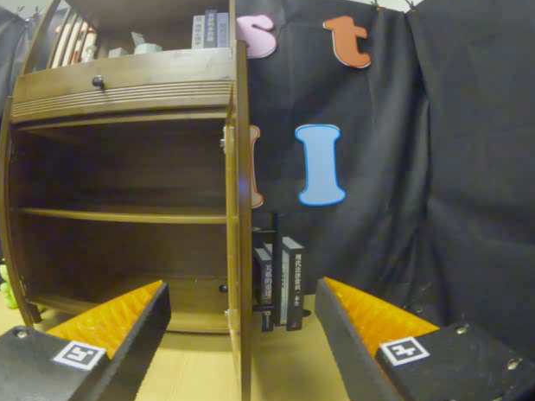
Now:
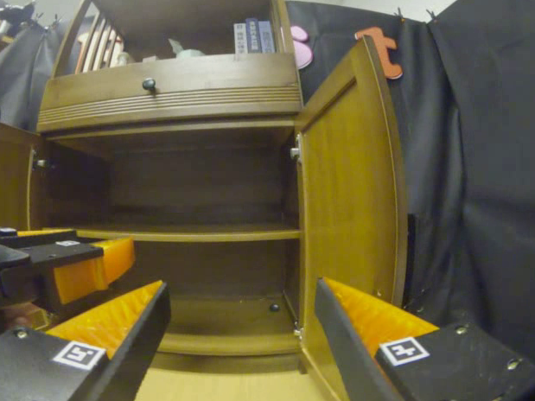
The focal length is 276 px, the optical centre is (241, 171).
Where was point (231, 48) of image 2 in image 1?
[187, 41]
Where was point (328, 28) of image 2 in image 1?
[295, 16]
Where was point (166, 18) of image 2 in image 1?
[133, 11]
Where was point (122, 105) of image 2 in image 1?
[79, 99]
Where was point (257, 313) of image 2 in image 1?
[206, 292]
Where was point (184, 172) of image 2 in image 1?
[144, 157]
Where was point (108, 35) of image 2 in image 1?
[80, 27]
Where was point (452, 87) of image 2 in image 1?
[424, 78]
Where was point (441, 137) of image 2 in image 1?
[406, 129]
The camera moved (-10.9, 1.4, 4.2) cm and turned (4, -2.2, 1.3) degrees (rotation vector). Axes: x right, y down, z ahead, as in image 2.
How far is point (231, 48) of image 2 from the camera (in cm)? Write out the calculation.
Match in image 1: (187, 41)
Lens distortion: too large to triangulate
Depth ≈ 90.4 cm
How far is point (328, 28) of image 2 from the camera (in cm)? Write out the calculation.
Match in image 1: (295, 16)
Lens distortion: too large to triangulate
Depth ≈ 97.1 cm
